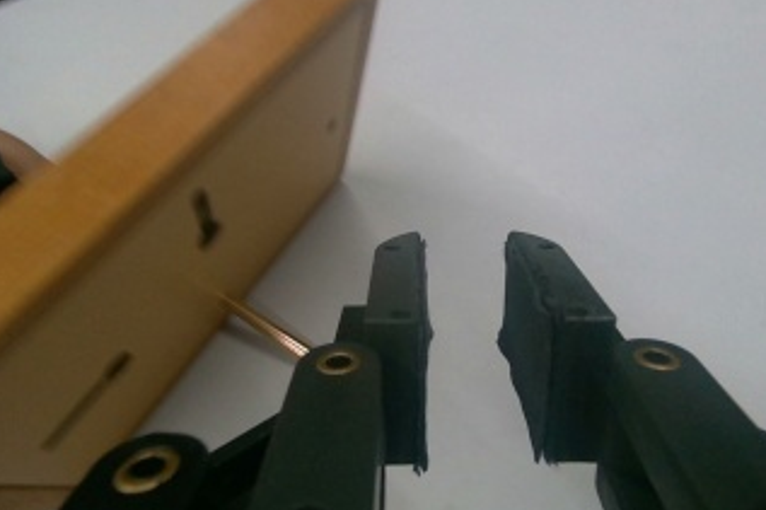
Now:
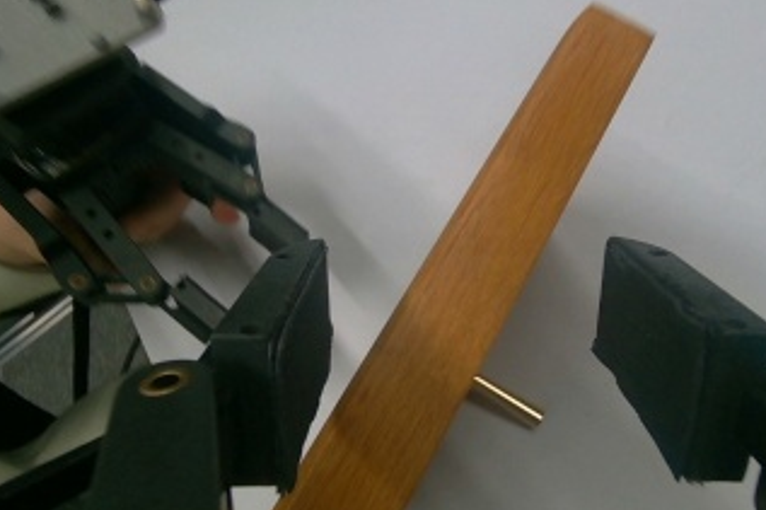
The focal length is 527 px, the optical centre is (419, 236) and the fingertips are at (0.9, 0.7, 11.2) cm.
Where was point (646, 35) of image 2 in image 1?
out of view
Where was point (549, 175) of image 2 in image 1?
[267, 39]
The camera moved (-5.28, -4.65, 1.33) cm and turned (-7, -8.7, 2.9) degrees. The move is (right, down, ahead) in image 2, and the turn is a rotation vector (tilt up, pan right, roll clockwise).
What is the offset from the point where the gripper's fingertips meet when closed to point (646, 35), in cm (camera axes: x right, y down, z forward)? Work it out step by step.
Match in image 1: out of view, so can't triangulate
Depth by eye ≈ 13.5 cm
Right of the camera = (x - centre x) × depth / focal length = (646 - 419) × 13.5 / 527 = 5.8 cm
Down from the camera = (y - centre y) × depth / focal length = (35 - 236) × 13.5 / 527 = -5.1 cm
Offset = (right, down, depth) - fingertips = (5.8, -5.1, 13.5) - (0.9, 0.7, 11.2) = (4.9, -5.8, 2.3) cm
Between the fingers? no
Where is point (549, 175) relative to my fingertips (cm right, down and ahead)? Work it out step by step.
Match in image 1: (267, 39)
Lens distortion: small
With the camera's turn undone = (267, 39) rotated by (7, 8.7, -2.9) degrees = (333, -24)
Shift in x = 333 - 549 = -216 px
Pixels from centre = 333 - 419 = -86 px
Depth = (focal length × move right - pixels from centre × move ahead) / shift = (527 × (-5.28) - (-86) × 1.33) / (-216) = (-2782.56 - (-114.38)) / (-216) = -2668.18 / (-216) = 12.4 cm
Right of the camera = (x - centre x) × depth / focal length = (549 - 419) × 12.4 / 527 = 3.1 cm
Down from the camera = (y - centre y) × depth / focal length = (175 - 236) × 12.4 / 527 = -1.4 cm
Offset = (right, down, depth) - fingertips = (3.1, -1.4, 12.4) - (0.9, 0.7, 11.2) = (2.2, -2.1, 1.2) cm
Between the fingers? no
